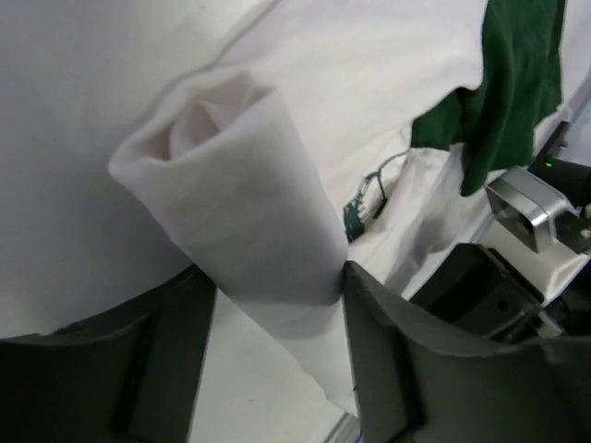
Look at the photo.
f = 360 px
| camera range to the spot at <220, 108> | 11.6 centimeters |
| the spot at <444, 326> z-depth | 8.3 centimeters |
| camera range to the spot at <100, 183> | 11.0 centimeters |
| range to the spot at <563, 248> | 21.0 centimeters |
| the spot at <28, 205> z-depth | 9.9 centimeters |
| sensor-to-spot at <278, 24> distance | 12.9 centimeters |
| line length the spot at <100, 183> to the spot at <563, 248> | 24.1 centimeters |
